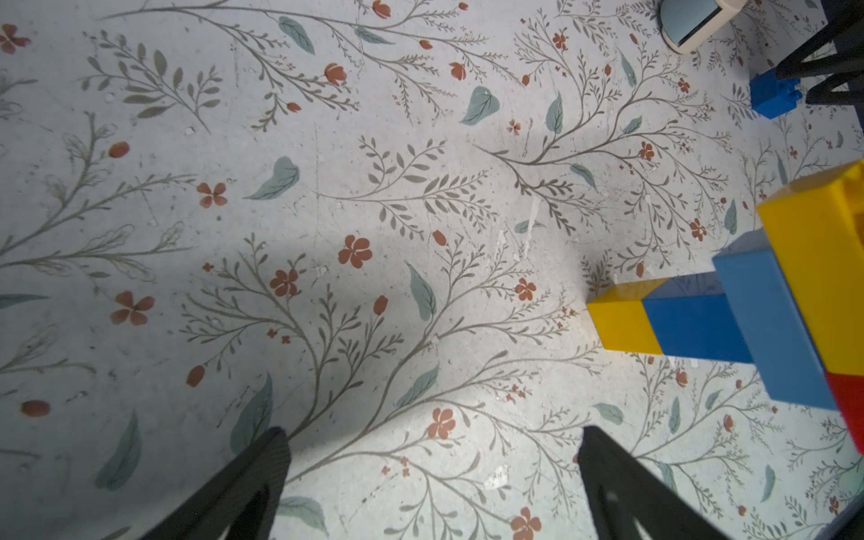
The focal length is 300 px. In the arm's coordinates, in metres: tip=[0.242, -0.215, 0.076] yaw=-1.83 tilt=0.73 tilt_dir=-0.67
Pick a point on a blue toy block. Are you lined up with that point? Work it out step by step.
Blue toy block: at (688, 310)
Spot straight below the gripper: (389, 400)
Gap right in the image ≈ 0.134 m
Gap up in the image ≈ 0.042 m
Image right, in the arm's axes = (cos(yaw), sin(yaw)) = (cos(-1.83), sin(-1.83)) = (-0.256, -0.967)
Image up, in the arm's axes = (-sin(yaw), cos(yaw)) = (0.967, -0.256)
Move = gap right * image right + gap up * image up = 0.134 * (-0.256, -0.967) + 0.042 * (0.967, -0.256) = (0.006, -0.140) m
Goal = tip + move = (0.242, -0.215) + (0.006, -0.140) = (0.248, -0.355) m
Distance to move = sqrt(0.006^2 + (-0.140)^2) = 0.140 m
Lined up (within 0.02 m)? 0.140 >= 0.02, so no
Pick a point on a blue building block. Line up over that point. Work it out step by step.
Blue building block: at (775, 96)
Spot straight below the gripper: (389, 400)
Gap right in the image ≈ 0.366 m
Gap up in the image ≈ 0.241 m
Image right, in the arm's axes = (cos(yaw), sin(yaw)) = (cos(-1.83), sin(-1.83)) = (-0.256, -0.967)
Image up, in the arm's axes = (-sin(yaw), cos(yaw)) = (0.967, -0.256)
Move = gap right * image right + gap up * image up = 0.366 * (-0.256, -0.967) + 0.241 * (0.967, -0.256) = (0.139, -0.416) m
Goal = tip + move = (0.242, -0.215) + (0.139, -0.416) = (0.381, -0.631) m
Distance to move = sqrt(0.139^2 + (-0.416)^2) = 0.439 m
Lined up before the move (within 0.02 m)? 0.439 >= 0.02, so no
